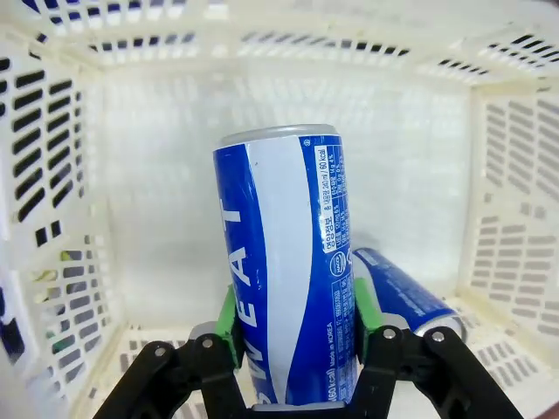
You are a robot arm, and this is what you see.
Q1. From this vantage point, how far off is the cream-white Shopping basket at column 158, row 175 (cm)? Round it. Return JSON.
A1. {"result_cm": 25}

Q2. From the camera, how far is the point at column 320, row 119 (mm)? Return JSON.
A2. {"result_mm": 257}

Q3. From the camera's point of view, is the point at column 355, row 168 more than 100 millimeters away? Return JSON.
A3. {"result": true}

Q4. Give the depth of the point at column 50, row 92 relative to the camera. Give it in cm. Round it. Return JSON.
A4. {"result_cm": 15}

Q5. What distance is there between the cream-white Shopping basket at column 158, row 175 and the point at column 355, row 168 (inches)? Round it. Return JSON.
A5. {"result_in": 7}

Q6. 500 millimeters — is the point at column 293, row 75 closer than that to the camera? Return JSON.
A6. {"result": true}

